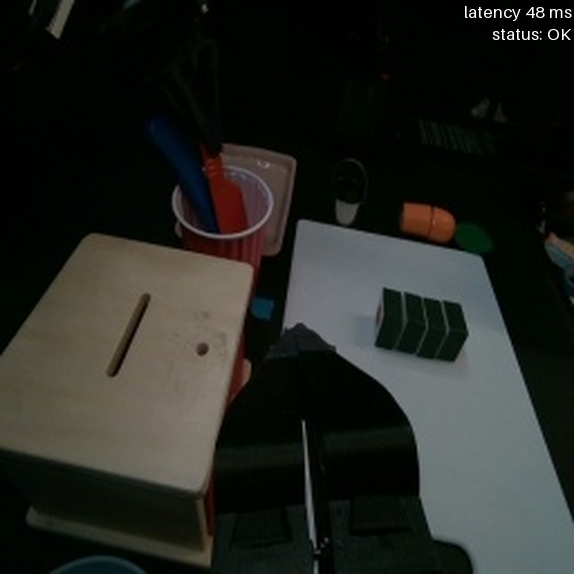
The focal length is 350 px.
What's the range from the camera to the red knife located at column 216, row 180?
34.9 centimeters.
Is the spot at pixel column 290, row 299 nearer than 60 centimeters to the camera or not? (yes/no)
Yes.
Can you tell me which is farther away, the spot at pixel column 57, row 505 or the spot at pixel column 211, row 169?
The spot at pixel column 211, row 169.
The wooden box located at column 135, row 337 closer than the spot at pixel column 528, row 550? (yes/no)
Yes.
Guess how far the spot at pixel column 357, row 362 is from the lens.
38.7 centimeters.
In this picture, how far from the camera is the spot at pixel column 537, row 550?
29.0 centimeters.
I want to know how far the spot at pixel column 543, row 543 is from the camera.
29.3 centimeters.
